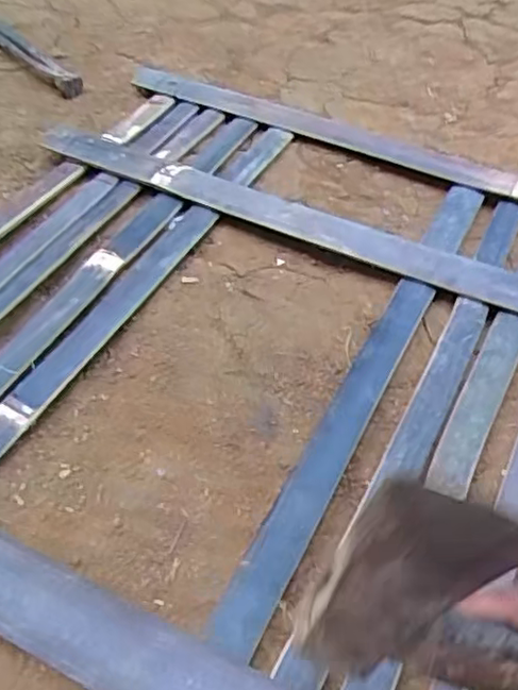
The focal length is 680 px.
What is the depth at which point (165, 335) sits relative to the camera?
0.571 meters

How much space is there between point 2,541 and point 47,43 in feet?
2.364

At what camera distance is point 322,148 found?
74.9cm

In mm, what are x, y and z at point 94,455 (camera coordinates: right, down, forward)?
(-120, 81, 493)

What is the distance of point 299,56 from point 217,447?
0.600 metres

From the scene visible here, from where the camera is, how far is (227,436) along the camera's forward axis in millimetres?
505

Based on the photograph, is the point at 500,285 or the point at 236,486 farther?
the point at 500,285

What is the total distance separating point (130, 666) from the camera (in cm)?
36.9

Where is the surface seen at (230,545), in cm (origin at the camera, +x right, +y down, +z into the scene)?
(-1.9, 13.4, 44.6)

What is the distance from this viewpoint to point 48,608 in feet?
1.271

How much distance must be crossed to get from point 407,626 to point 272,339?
31.6 centimetres

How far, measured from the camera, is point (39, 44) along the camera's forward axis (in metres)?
0.899

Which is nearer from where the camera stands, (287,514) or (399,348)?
(287,514)

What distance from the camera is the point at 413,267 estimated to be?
602 millimetres

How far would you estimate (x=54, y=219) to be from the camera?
65.0 cm

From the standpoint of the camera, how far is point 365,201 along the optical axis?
71.0 cm

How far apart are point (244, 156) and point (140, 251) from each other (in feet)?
0.570

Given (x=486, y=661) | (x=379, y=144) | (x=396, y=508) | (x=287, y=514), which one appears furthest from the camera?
(x=379, y=144)

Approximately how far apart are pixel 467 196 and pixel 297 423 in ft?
1.074

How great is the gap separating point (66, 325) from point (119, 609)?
0.822ft

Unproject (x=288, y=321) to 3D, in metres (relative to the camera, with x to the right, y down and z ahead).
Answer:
(0.026, -0.020, 0.583)

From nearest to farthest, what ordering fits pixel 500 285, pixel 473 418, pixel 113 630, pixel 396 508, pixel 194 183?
pixel 396 508
pixel 113 630
pixel 473 418
pixel 500 285
pixel 194 183

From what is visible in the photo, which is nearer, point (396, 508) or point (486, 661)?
point (396, 508)
